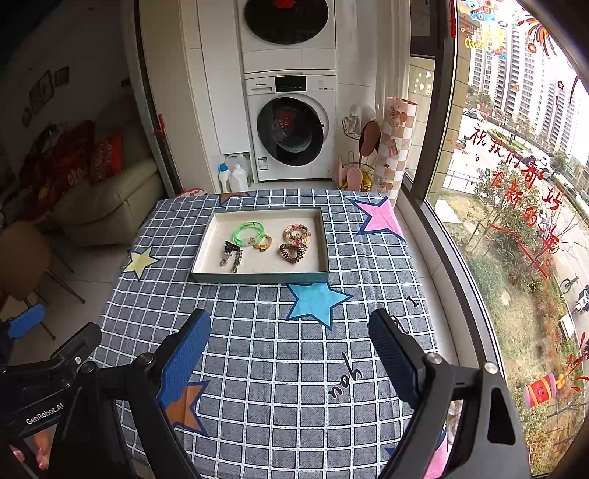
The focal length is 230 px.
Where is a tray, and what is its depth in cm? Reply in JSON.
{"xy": [260, 266], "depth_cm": 49.1}
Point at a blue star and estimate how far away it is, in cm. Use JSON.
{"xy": [317, 300], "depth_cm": 43.3}
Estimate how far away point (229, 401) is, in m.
0.31
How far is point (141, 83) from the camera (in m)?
0.83
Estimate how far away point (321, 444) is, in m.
0.25
